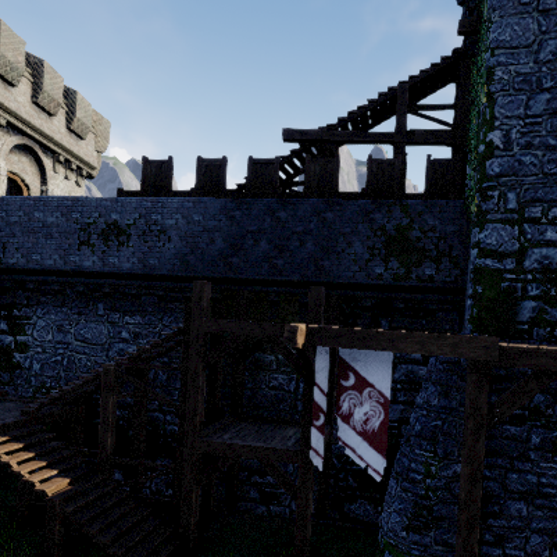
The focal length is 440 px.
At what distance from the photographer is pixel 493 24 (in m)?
11.4

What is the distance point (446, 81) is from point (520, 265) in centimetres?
900

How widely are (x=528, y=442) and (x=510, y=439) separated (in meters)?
0.38

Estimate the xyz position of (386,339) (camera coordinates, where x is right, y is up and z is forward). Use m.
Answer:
(2.12, -1.20, 8.34)

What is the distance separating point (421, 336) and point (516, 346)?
169cm

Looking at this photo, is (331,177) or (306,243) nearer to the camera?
(306,243)

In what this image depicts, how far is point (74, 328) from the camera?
1670 cm

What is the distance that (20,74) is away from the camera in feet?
64.6

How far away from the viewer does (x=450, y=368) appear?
32.8 feet

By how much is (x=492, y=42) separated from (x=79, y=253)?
46.1 feet

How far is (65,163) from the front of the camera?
2438 centimetres

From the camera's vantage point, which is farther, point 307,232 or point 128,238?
point 128,238

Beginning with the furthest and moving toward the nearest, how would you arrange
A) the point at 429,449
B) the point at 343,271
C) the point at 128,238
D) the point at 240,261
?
1. the point at 128,238
2. the point at 240,261
3. the point at 343,271
4. the point at 429,449

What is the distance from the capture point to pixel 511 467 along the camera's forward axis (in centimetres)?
919

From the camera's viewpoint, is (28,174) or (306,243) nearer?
(306,243)

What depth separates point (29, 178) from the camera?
72.8 feet

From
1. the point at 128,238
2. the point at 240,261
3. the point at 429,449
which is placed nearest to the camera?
the point at 429,449

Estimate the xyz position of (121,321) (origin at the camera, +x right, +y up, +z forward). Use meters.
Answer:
(-5.43, -1.62, 16.21)

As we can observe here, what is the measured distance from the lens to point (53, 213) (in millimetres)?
16783

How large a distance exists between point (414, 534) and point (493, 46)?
11.9m

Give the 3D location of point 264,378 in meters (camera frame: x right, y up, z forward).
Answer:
(-0.40, -3.37, 14.57)

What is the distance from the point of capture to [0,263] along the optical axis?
1718 cm

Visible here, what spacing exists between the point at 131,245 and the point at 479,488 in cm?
1294
